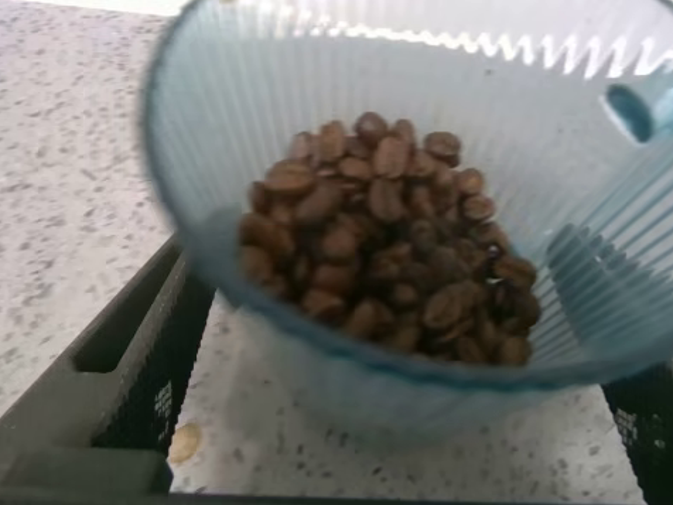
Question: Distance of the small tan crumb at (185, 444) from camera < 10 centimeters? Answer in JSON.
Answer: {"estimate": false}

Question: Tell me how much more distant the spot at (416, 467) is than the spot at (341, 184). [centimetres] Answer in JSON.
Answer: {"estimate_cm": 2.5}

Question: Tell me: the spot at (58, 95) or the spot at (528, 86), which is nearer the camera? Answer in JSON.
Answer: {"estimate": "spot at (528, 86)"}

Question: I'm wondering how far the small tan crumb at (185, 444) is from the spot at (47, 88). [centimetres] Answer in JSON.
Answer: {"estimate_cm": 17.6}

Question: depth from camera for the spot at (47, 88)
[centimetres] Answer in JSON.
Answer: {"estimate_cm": 21.4}

